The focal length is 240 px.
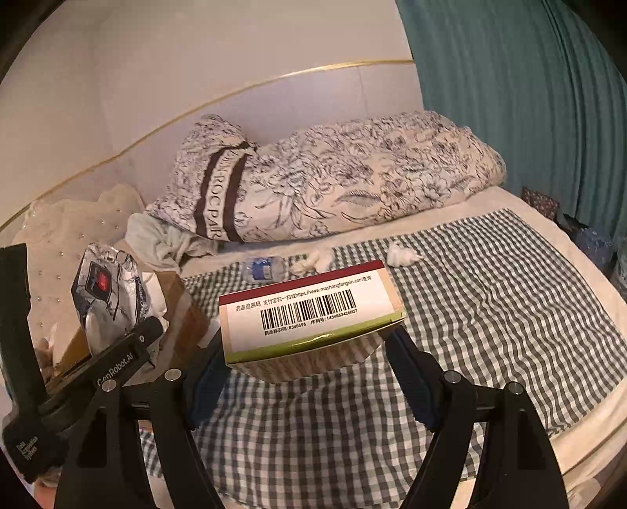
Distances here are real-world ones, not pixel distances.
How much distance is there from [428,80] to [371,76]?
1.110 feet

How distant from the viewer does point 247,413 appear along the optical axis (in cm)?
29.2

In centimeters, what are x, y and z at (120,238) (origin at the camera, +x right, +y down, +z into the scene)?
(-122.2, -15.3, 116.3)

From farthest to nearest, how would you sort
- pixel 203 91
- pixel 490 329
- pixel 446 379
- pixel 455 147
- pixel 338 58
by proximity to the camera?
pixel 203 91 → pixel 338 58 → pixel 455 147 → pixel 490 329 → pixel 446 379

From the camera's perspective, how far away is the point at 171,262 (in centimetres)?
68.9

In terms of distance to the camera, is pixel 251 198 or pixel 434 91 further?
pixel 434 91

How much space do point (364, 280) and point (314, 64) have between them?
137.9cm

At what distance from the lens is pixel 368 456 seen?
20.6 centimetres

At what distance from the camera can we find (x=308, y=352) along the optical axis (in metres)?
0.083

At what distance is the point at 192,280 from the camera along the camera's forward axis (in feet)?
2.083

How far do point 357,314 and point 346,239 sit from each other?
553mm

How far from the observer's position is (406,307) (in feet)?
1.298

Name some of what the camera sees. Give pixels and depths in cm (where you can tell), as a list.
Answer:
- water bottle [265,268]
- floral pillow [333,180]: 62.3 cm
- teal curtain [529,98]
- checked sheet [490,298]: 34.3 cm
- medicine box [310,313]: 8.7 cm

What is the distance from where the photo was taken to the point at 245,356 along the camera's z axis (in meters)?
0.080

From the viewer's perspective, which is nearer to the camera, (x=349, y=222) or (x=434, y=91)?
(x=349, y=222)

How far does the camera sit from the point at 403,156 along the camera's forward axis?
0.680m

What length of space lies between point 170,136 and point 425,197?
1482 mm

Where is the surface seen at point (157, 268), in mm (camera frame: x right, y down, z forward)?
(-509, 17, 670)
